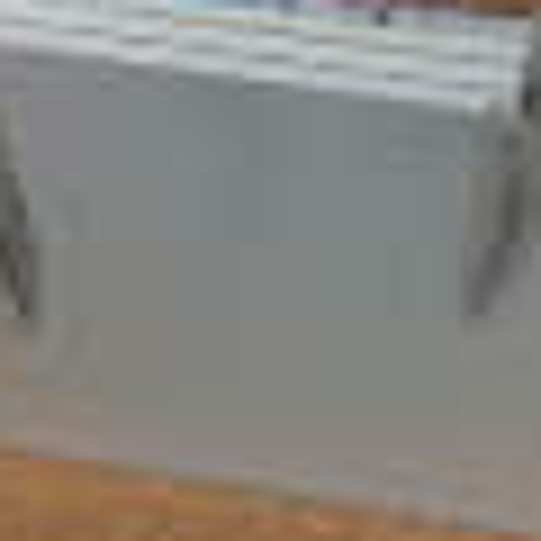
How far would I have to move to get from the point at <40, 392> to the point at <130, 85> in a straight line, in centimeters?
18.5 cm.
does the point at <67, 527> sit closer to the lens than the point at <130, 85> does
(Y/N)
N.
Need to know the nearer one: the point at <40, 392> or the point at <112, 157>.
The point at <112, 157>.
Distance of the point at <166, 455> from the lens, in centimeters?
46.9 cm.
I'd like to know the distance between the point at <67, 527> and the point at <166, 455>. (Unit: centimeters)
5.7 cm.
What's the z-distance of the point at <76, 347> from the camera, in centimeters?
43.0 cm.
